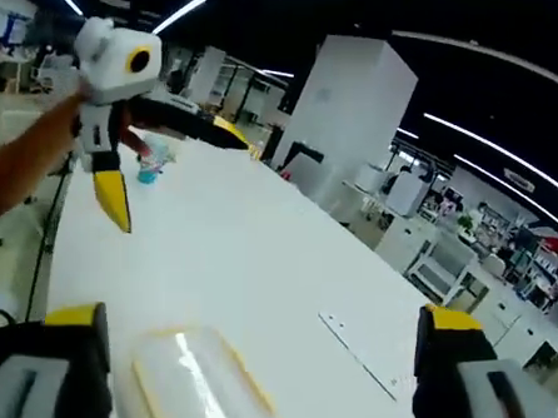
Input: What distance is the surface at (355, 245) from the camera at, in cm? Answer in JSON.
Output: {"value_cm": 115.7}
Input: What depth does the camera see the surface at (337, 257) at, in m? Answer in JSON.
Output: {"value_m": 0.964}
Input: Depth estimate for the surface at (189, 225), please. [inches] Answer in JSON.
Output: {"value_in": 28.3}
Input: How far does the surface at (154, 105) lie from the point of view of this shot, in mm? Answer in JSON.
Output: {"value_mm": 242}
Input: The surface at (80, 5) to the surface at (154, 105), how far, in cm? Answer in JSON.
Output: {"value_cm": 738.1}
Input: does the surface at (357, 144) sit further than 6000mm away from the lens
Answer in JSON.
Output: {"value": false}
